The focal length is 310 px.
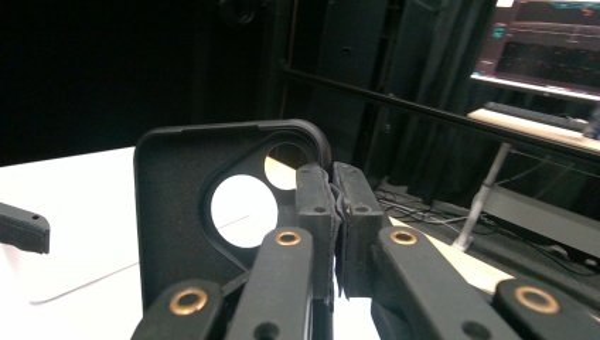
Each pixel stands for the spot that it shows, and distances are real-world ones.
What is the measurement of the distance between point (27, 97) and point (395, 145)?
6.343 ft

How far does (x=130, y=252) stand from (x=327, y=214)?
1.012 ft

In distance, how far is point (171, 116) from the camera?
1.263m

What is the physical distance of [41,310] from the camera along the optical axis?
266 millimetres

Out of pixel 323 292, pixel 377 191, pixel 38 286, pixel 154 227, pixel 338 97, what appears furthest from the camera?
pixel 377 191

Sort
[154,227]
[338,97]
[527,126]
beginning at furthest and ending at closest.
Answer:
1. [338,97]
2. [527,126]
3. [154,227]

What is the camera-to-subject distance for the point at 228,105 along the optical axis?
1.472 metres

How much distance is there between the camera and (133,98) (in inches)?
44.23

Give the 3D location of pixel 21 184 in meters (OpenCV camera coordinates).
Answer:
(-0.267, 0.015, 0.294)

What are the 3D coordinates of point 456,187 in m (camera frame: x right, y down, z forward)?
(1.046, 0.120, 2.042)

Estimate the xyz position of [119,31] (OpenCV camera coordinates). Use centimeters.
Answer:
(-59.9, -46.0, 101.8)

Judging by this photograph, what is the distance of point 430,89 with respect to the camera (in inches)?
78.17

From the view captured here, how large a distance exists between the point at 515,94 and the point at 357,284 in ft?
6.600

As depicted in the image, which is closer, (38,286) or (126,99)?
(38,286)

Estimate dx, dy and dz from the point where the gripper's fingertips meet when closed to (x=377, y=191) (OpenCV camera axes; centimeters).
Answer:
(53.7, 15.0, 204.9)

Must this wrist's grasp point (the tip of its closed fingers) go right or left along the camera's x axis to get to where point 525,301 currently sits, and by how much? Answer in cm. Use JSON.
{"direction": "right", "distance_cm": 3.1}

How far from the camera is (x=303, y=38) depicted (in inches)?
57.52

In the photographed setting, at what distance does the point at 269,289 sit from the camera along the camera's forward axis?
0.054 meters

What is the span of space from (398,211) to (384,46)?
3.315 feet

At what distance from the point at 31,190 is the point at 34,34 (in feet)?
2.736

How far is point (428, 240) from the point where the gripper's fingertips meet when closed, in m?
0.048

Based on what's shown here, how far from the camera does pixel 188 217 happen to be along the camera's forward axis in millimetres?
138

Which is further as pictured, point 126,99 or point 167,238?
point 126,99

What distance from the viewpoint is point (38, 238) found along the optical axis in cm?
17.6

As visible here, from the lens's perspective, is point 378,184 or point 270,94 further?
point 378,184

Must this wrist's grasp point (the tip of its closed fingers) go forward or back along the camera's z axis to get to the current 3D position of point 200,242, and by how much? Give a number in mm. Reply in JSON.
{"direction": "forward", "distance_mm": 27}

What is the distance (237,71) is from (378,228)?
58.23 inches
